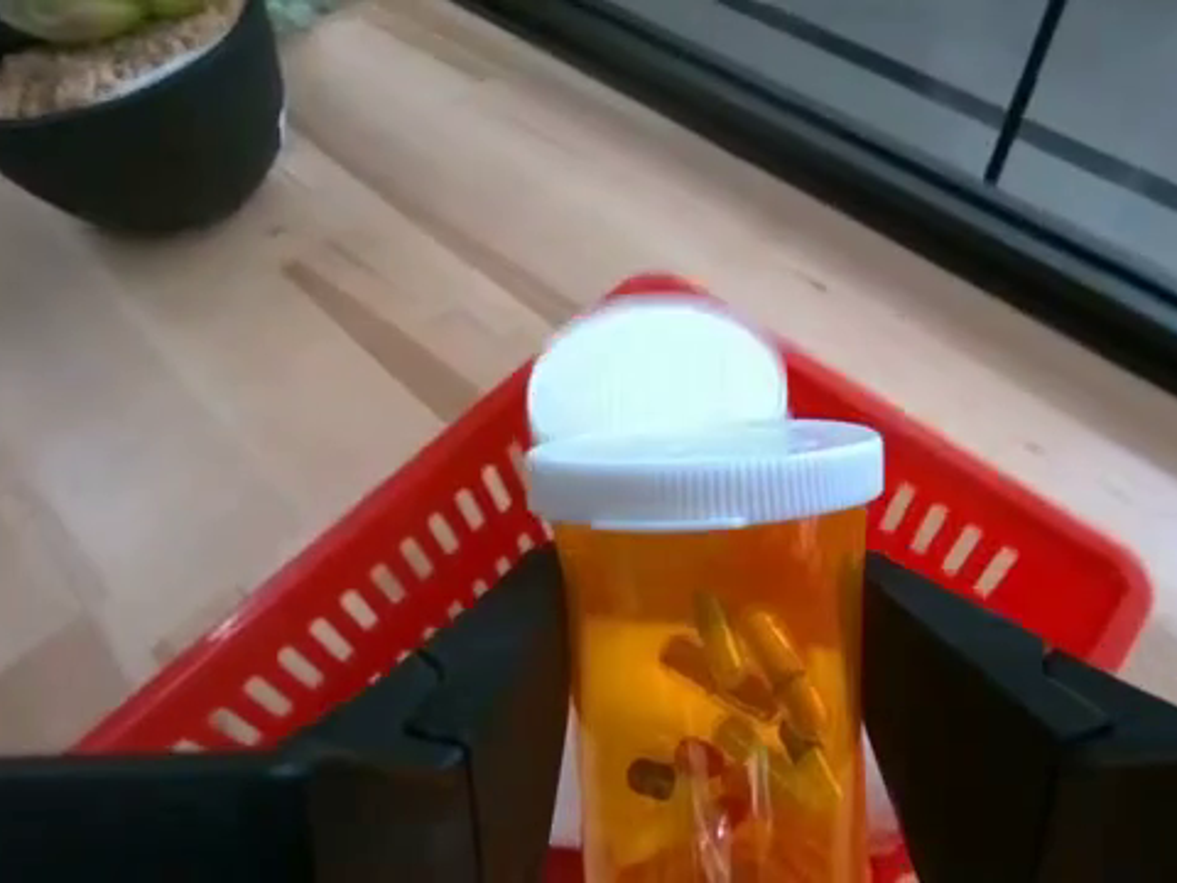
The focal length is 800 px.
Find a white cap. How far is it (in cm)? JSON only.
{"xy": [754, 474], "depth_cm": 8.2}
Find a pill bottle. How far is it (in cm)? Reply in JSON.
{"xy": [704, 516], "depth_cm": 8.3}
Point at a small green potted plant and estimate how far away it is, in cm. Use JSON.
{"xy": [109, 96], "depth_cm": 21.4}
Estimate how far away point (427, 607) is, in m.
0.150
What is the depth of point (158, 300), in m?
0.252
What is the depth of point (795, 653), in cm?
8.8
